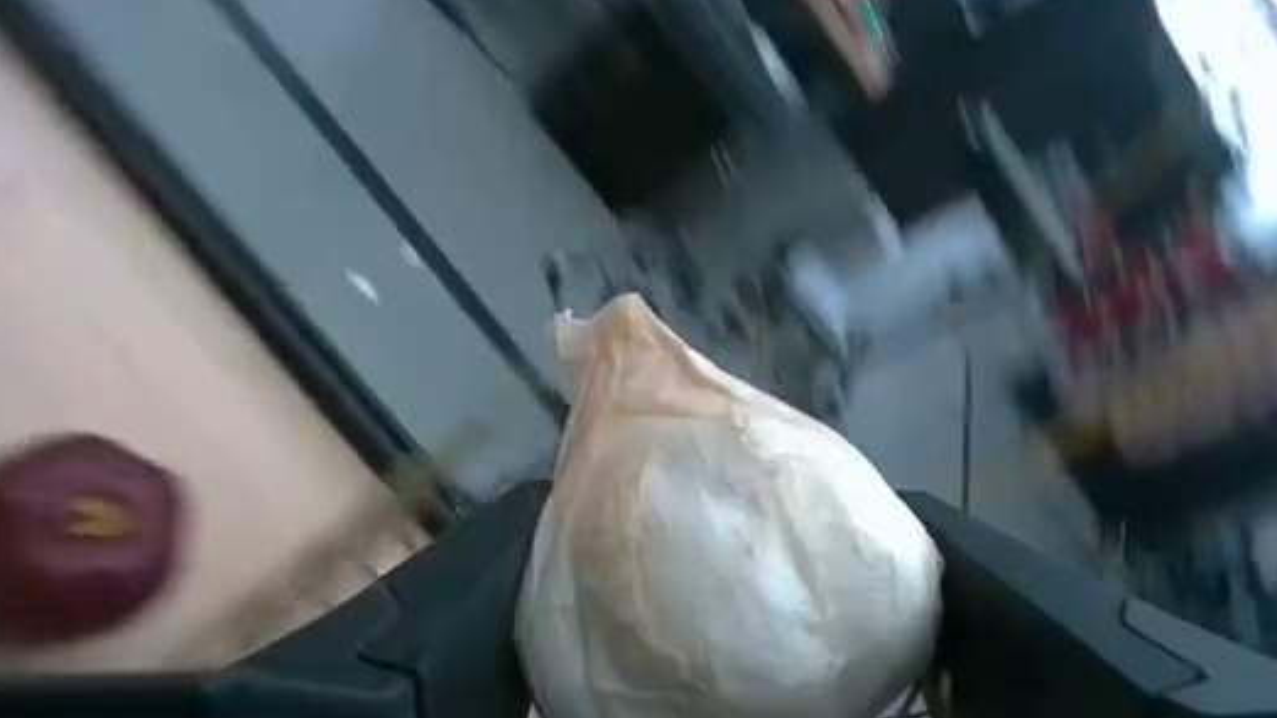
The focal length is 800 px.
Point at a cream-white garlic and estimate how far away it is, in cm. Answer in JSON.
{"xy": [712, 557], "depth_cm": 7.9}
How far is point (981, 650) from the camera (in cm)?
8.1
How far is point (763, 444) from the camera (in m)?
0.086
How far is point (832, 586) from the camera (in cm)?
8.1
